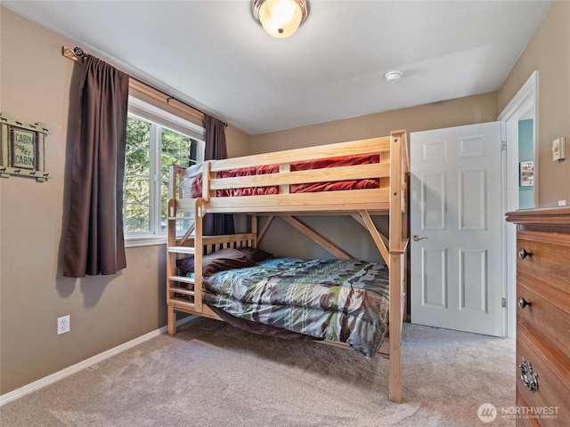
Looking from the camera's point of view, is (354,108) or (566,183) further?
(354,108)

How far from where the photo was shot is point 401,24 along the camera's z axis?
1.64 m

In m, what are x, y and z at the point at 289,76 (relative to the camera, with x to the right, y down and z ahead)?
(0.04, -1.19, 2.27)

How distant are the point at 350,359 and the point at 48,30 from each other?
3111 millimetres

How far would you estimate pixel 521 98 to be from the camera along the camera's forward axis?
1950mm

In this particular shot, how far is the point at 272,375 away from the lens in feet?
5.87

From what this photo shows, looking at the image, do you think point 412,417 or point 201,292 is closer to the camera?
point 412,417

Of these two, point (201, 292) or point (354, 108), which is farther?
point (354, 108)

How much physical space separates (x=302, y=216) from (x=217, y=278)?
1.48m

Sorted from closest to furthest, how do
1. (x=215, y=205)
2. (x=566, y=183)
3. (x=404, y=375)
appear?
(x=566, y=183) < (x=404, y=375) < (x=215, y=205)

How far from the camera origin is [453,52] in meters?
1.91

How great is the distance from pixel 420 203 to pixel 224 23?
7.52ft

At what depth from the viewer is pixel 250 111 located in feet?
9.82

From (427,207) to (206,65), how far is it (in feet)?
7.89

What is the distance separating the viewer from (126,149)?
7.53 feet

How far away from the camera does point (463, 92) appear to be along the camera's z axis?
2514 millimetres

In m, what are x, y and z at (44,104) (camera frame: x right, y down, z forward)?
(-1.57, -0.71, 1.70)

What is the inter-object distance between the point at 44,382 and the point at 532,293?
260cm

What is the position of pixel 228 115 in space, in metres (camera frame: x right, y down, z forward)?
(-0.67, -1.17, 3.10)

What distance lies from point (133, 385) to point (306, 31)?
2552 millimetres

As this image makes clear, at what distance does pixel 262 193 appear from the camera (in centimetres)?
200

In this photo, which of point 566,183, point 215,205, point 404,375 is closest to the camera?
point 566,183

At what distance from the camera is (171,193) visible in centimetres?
251
